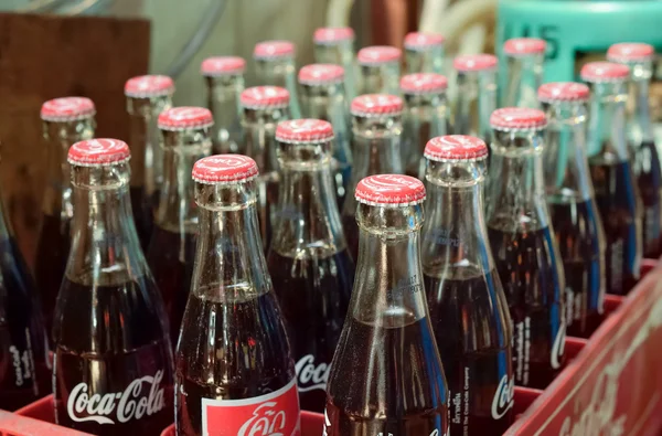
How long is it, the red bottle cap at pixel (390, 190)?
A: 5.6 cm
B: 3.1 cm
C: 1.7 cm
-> B
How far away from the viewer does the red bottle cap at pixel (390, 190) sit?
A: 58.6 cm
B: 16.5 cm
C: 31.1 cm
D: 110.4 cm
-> A
